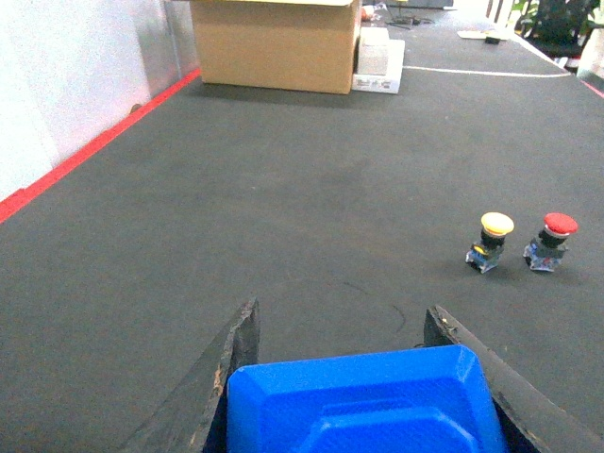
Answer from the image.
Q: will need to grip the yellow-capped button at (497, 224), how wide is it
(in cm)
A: 3.9 centimeters
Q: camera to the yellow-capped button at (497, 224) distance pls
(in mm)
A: 484 millimeters
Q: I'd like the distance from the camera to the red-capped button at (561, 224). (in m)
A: 0.487 meters
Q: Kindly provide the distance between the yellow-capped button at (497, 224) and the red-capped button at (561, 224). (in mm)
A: 83 millimeters
